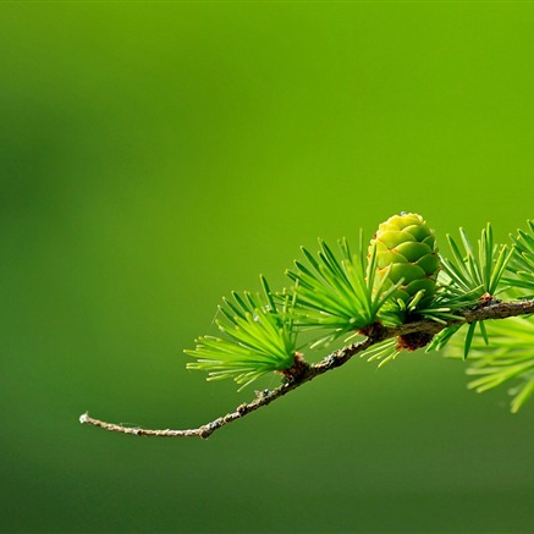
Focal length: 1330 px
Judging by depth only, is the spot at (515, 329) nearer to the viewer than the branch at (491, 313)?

no

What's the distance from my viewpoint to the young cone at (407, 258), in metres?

0.346 m

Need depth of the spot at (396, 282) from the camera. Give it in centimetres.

34.7 cm

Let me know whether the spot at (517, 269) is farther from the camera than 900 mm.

no

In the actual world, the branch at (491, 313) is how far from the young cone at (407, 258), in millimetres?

27 mm

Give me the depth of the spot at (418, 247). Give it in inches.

13.7 in

